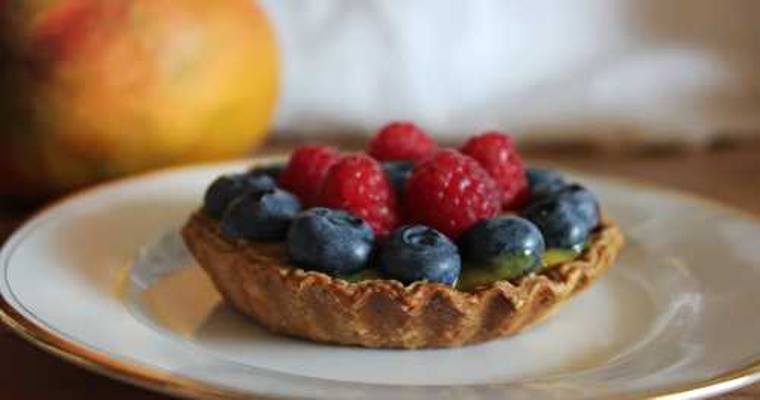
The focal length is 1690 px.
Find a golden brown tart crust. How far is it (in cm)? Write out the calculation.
Pixel: (383, 298)
Opposite edges: (216, 286), (599, 274)
Size in the image = sqrt((599 - 216)**2 + (286 - 274)**2) = 383 px
Actual size ~ 7.4 cm
Depth = focal length * actual size / size in the image = 1690 * 7.4 / 383 = 32.7 cm
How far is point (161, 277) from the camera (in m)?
0.36
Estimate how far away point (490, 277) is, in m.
0.32
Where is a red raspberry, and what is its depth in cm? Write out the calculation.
Pixel: (450, 193)
Opposite edges: (406, 189), (499, 196)
Size in the image = sqrt((499 - 406)**2 + (196 - 189)**2) = 93 px
Actual size ~ 1.8 cm
Depth = focal length * actual size / size in the image = 1690 * 1.8 / 93 = 32.7 cm
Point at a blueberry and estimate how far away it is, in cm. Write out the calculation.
Pixel: (503, 247)
Opposite edges: (461, 244), (543, 248)
Size in the image = sqrt((543 - 461)**2 + (248 - 244)**2) = 82 px
Actual size ~ 1.6 cm
Depth = focal length * actual size / size in the image = 1690 * 1.6 / 82 = 33.0 cm
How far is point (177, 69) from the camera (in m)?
0.40
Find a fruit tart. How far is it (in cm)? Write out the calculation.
Pixel: (402, 242)
Opposite edges: (186, 242), (620, 239)
Size in the image = sqrt((620 - 186)**2 + (242 - 239)**2) = 434 px
Actual size ~ 8.5 cm
Depth = focal length * actual size / size in the image = 1690 * 8.5 / 434 = 33.1 cm
